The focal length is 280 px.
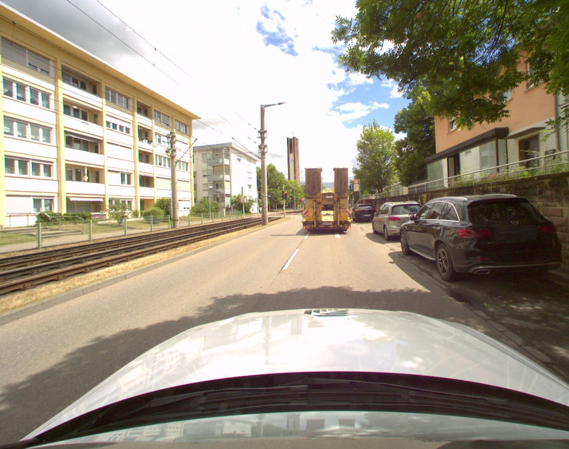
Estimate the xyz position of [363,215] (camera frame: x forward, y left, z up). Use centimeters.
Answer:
(2222, -661, 72)

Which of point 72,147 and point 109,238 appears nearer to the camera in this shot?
point 109,238

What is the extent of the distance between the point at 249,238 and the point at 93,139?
21.9 metres

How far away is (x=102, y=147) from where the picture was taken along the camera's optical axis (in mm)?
27626

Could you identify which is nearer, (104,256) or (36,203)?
(104,256)

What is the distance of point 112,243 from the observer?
15.7 metres

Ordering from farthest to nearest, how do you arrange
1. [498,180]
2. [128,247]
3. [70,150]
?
[70,150] → [128,247] → [498,180]

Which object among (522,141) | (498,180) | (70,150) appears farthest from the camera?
(70,150)

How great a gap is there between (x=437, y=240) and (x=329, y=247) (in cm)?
476

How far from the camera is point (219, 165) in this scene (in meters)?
56.5

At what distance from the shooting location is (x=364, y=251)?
8836 mm

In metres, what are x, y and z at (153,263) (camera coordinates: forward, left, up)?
(7.58, 3.18, -0.94)

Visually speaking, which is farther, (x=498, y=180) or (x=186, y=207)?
(x=186, y=207)

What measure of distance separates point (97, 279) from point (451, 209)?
779 cm

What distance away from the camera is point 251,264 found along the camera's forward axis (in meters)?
7.58

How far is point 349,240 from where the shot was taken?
11.5m

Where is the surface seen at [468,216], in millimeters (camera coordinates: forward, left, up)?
(4500, -3272, 132)

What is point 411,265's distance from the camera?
6.59 metres

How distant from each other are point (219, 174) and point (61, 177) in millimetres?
33703

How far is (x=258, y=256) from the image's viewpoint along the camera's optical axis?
342 inches

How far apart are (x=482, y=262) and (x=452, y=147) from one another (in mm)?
14460

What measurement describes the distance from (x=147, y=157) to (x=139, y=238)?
75.8ft

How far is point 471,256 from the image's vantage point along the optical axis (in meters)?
4.37
